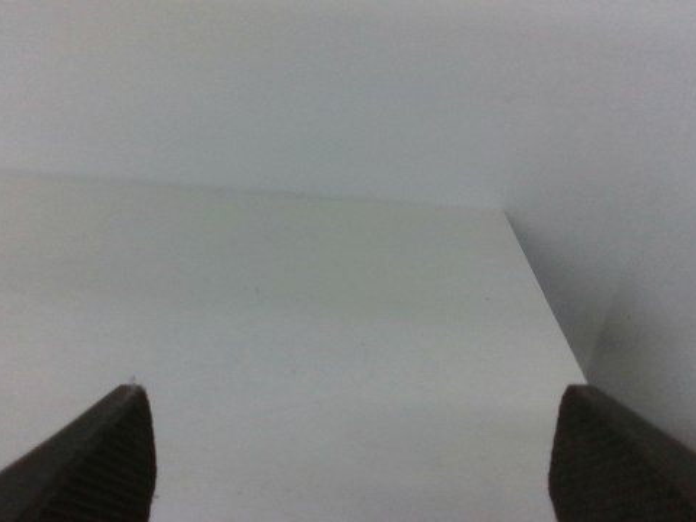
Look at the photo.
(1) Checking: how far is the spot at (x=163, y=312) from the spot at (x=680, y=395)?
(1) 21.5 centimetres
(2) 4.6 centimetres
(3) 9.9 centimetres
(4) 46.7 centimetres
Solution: (4)
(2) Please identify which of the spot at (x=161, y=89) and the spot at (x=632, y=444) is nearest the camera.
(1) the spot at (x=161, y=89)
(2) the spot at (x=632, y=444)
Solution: (2)
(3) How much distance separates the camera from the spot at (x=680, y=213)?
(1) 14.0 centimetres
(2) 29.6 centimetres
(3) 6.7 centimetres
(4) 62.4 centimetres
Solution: (4)
